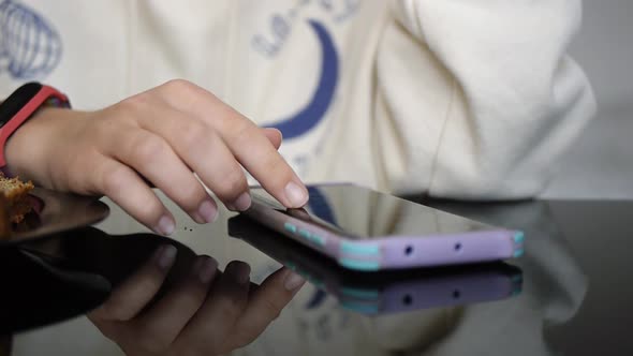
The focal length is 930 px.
Between the phone screen located at (371, 212) and the purple phone case, the one lying at greater depth is the phone screen.
